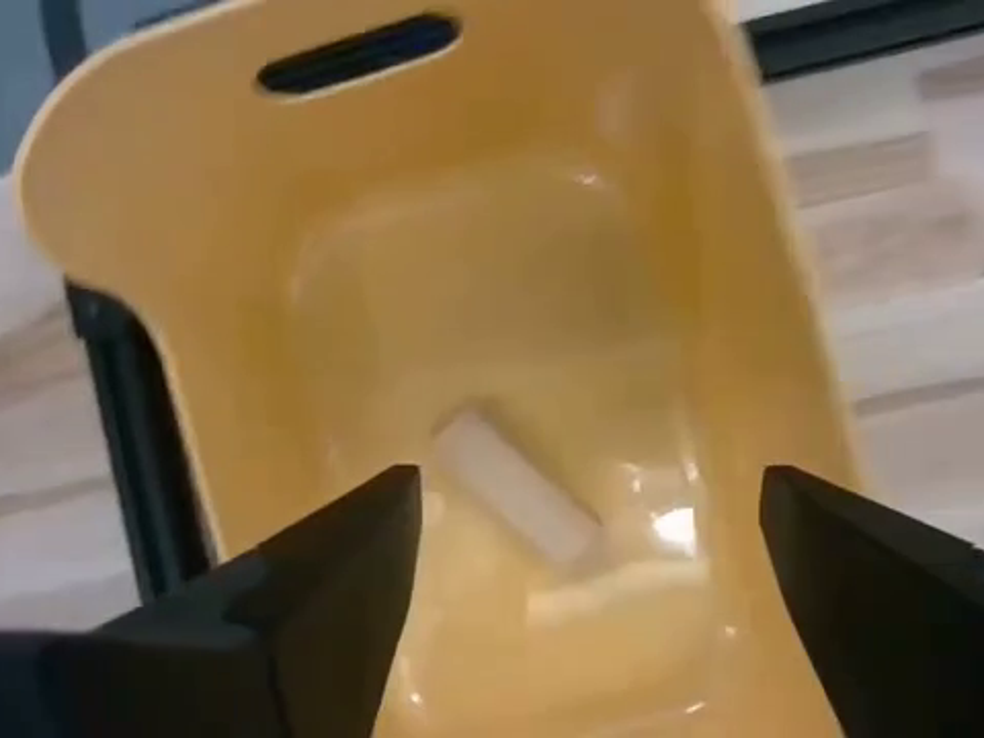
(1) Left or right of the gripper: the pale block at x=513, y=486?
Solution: Left.
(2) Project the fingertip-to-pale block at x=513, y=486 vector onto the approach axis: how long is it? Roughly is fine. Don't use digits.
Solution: Fourteen centimetres.
